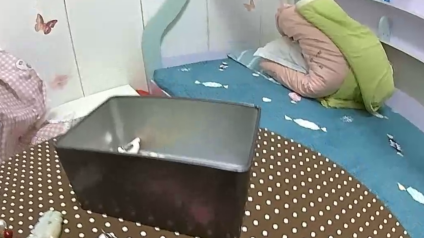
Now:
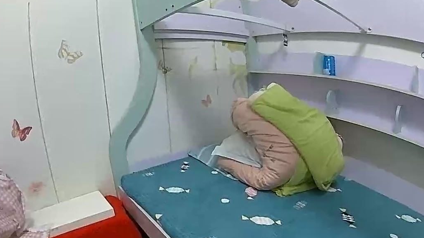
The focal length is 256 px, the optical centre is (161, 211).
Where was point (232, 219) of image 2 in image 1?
[274, 116]
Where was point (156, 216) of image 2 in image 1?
hidden
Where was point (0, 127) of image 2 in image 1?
[21, 21]
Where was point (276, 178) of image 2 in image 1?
[323, 85]
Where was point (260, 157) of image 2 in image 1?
[307, 62]
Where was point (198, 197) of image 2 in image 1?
[237, 92]
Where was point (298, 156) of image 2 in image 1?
[347, 68]
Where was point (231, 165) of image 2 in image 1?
[273, 68]
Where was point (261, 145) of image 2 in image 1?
[308, 49]
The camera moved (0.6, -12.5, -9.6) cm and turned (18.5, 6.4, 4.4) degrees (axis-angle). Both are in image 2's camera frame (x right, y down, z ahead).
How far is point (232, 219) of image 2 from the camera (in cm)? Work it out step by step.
In image 1: (274, 116)
Lens distortion: too large to triangulate
Depth by eye ≈ 107.4 cm
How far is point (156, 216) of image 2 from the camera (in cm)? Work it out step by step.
In image 1: hidden, so can't triangulate
Depth by eye ≈ 118.4 cm
